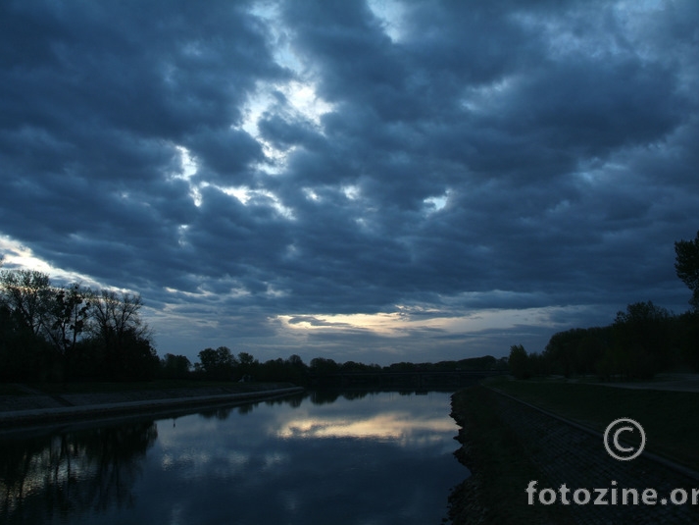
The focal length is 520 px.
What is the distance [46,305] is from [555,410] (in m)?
68.9

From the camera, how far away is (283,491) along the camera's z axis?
2482 centimetres

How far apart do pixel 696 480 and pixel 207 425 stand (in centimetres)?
5017

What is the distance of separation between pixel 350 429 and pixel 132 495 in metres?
30.7

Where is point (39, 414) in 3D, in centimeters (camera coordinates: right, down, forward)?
(-3102, 1522, 5152)

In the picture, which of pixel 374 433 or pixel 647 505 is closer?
pixel 647 505

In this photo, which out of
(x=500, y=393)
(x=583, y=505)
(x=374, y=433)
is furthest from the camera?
(x=500, y=393)

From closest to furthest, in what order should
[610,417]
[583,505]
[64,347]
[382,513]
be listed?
[583,505] < [382,513] < [610,417] < [64,347]

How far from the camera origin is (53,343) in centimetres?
7677

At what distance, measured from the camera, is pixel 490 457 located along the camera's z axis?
2822cm

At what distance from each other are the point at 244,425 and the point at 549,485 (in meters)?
41.7

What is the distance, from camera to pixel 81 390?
67.9m

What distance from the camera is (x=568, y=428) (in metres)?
25.7

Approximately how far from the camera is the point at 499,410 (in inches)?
1986

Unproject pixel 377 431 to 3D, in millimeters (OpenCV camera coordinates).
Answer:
(2744, 16340, 50254)

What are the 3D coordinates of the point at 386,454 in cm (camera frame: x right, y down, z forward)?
(256, 1327, 3581)

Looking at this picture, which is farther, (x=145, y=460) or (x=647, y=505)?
(x=145, y=460)

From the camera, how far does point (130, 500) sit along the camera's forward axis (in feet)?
74.1

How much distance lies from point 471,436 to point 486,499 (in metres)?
22.3

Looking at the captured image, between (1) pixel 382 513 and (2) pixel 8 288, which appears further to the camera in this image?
(2) pixel 8 288

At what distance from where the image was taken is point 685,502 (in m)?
12.4

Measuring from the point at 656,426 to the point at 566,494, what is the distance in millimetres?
6462

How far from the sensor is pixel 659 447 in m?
17.4
